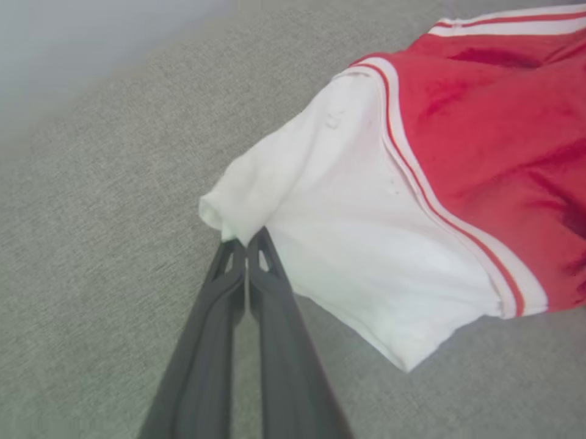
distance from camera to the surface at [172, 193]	16.5 cm
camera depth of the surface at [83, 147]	17.7 cm
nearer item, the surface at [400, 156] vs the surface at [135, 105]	The surface at [400, 156]
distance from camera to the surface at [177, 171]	17.0 cm
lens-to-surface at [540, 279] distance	13.6 cm
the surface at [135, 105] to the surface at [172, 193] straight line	7.6 cm
